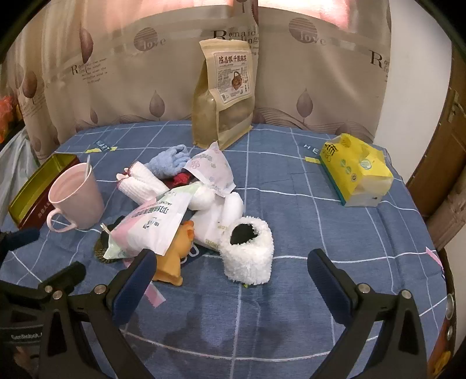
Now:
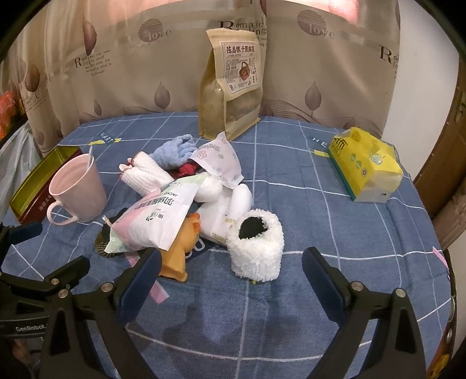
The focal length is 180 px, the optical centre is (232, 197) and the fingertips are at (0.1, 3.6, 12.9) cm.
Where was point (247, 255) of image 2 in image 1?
[238, 260]
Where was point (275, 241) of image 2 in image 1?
[264, 246]
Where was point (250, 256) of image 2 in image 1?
[241, 261]
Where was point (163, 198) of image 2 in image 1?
[158, 207]
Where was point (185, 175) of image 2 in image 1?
[179, 185]
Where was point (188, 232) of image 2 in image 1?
[182, 238]
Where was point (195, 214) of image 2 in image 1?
[189, 222]
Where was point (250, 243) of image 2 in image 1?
[241, 248]
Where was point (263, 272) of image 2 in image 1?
[254, 275]
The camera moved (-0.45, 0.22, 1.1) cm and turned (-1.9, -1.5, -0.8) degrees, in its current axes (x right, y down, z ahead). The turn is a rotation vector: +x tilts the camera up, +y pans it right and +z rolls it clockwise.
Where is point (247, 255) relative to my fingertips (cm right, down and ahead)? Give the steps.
Match in image 1: (238, 260)
Lens distortion: small
Corrected for the turn = (238, 260) rotated by (1.9, 1.5, 0.8) degrees = (242, 254)
Shift in x = 242 − 247 = -5 px, too small to triangulate
Estimated depth ≈ 16.2 cm
Right of the camera ≈ 1.4 cm
Down from the camera ≈ 5.4 cm
From the fingertips = (right, down, depth) − fingertips = (1.4, 5.4, 16.2) − (0.1, 3.6, 12.9) = (1.3, 1.8, 3.3) cm
Between the fingers? no
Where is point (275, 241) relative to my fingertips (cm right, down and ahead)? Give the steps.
Match in image 1: (264, 246)
Lens distortion: small
Corrected for the turn = (264, 246) rotated by (1.9, 1.5, 0.8) degrees = (268, 240)
Shift in x = 268 − 275 = -7 px, too small to triangulate
Estimated depth ≈ 16.8 cm
Right of the camera = (x − centre x) × depth ÷ focal length = (275 − 232) × 16.8 ÷ 180 = 4.0 cm
Down from the camera = (y − centre y) × depth ÷ focal length = (241 − 197) × 16.8 ÷ 180 = 4.1 cm
From the fingertips = (right, down, depth) − fingertips = (4.0, 4.1, 16.8) − (0.1, 3.6, 12.9) = (3.9, 0.5, 3.9) cm
Between the fingers? no
